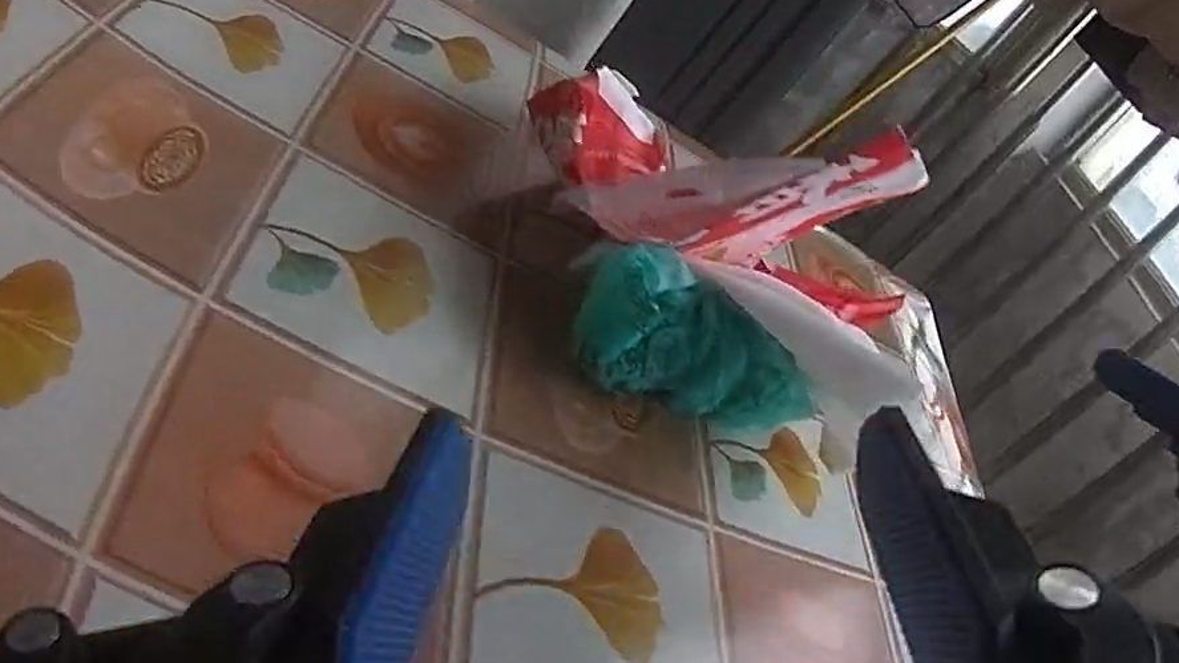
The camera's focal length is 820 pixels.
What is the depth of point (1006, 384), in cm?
128.4
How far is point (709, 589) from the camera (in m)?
0.277
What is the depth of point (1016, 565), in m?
0.080
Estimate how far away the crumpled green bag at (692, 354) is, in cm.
34.6
